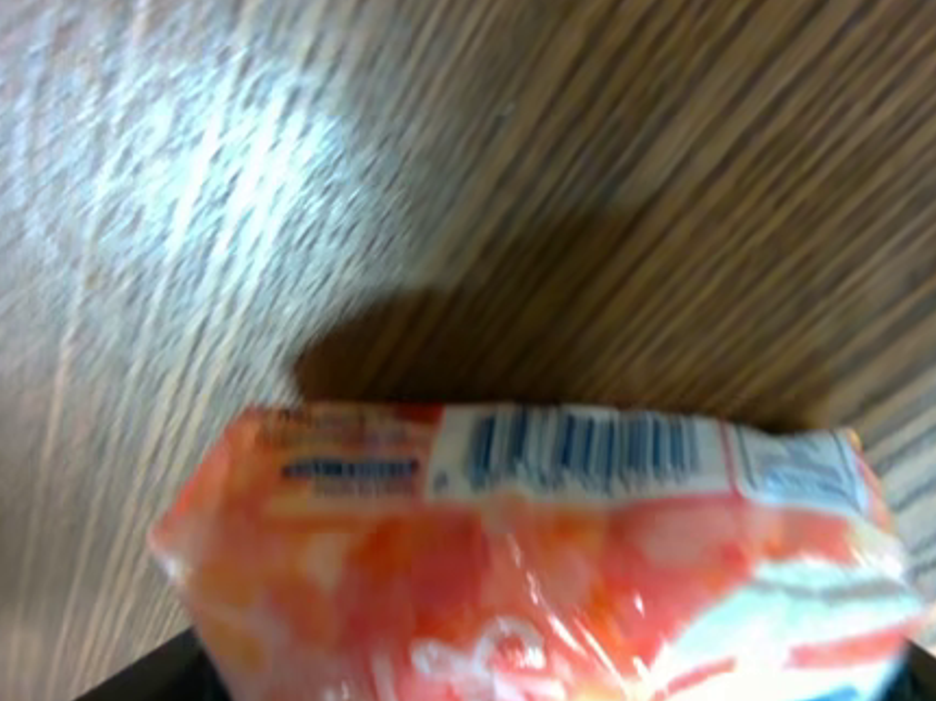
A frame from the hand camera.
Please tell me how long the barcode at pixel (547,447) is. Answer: Probably 2.4 cm.
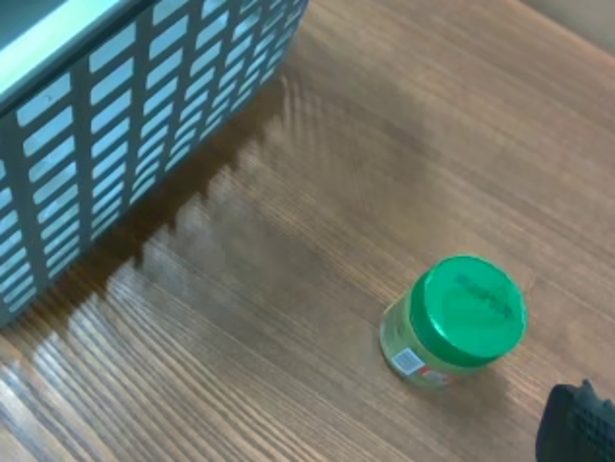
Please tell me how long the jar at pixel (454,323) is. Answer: Probably 9.5 cm.
